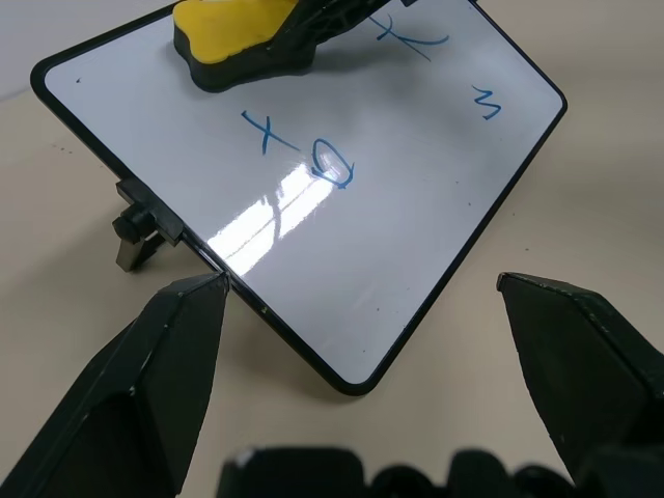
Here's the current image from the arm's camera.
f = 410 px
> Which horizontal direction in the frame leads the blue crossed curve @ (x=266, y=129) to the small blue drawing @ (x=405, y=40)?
right
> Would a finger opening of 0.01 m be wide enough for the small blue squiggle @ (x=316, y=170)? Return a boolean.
false
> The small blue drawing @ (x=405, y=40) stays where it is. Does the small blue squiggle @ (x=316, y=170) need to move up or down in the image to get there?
up
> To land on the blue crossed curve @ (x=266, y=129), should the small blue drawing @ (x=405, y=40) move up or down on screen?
down
